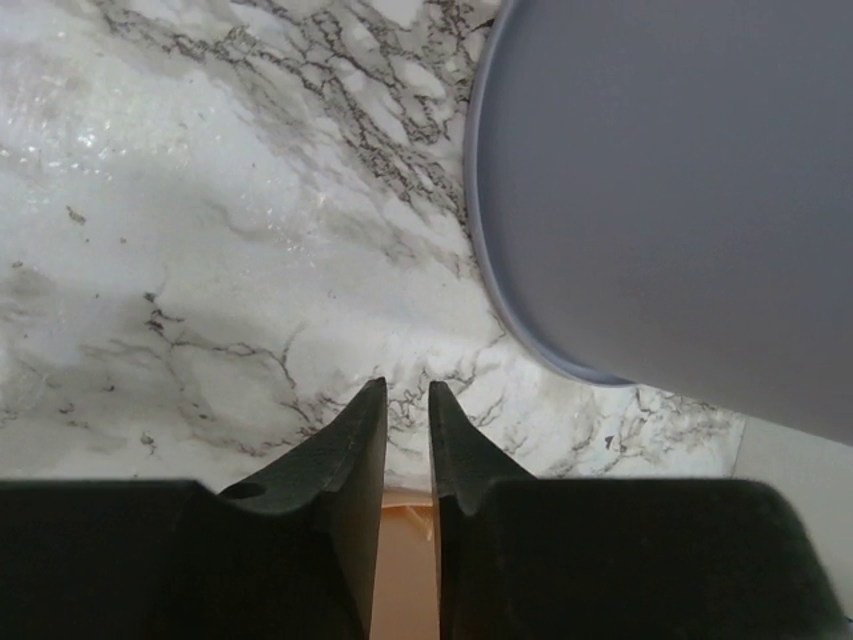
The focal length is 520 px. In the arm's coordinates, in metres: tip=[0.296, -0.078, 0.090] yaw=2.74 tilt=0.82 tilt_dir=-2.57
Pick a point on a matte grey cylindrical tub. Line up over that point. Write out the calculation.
Matte grey cylindrical tub: pixel (659, 146)
Where the gripper would land: (316, 335)
Offset right in the image ≈ 0.095 m
Offset up in the image ≈ 0.072 m
Image right, in the arm's axes = (cos(yaw), sin(yaw)) = (cos(2.74), sin(2.74)) = (-0.920, 0.391)
Image up, in the arm's axes = (-sin(yaw), cos(yaw)) = (-0.391, -0.920)
Move = offset right * image right + offset up * image up = 0.095 * (-0.920, 0.391) + 0.072 * (-0.391, -0.920) = (-0.116, -0.029) m
Goal = tip + move = (0.296, -0.078) + (-0.116, -0.029) = (0.180, -0.107) m
Distance to move = sqrt((-0.116)^2 + (-0.029)^2) = 0.120 m
Lined up before moving (within 0.02 m)? 0.120 >= 0.02, so no
